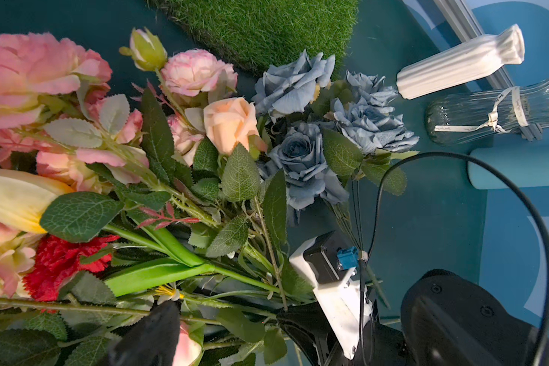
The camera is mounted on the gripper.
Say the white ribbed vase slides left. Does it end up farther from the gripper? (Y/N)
N
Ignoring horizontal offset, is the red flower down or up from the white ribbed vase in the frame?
down
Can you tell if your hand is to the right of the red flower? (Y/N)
Y
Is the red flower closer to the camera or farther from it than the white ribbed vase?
closer
